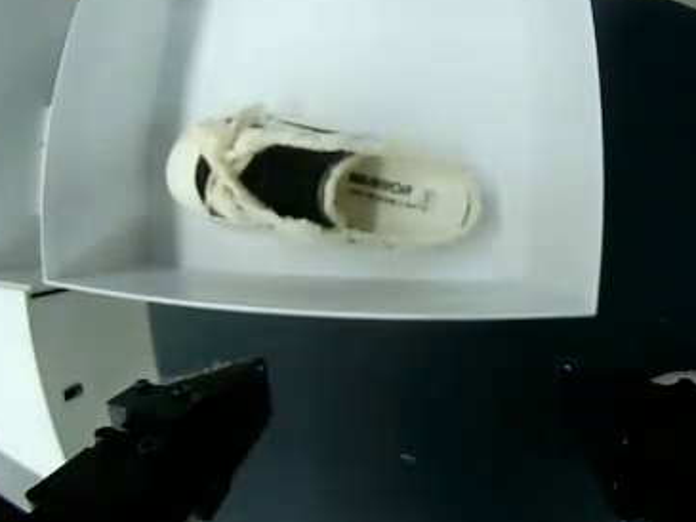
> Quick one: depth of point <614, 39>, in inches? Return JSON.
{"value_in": 11.4}
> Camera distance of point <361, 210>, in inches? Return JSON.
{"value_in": 12.4}
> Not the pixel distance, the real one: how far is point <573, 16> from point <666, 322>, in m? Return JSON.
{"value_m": 0.310}
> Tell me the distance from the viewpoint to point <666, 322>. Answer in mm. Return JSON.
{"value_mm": 310}
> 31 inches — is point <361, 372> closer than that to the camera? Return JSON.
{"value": true}
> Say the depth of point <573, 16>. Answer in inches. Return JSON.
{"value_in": 7.6}
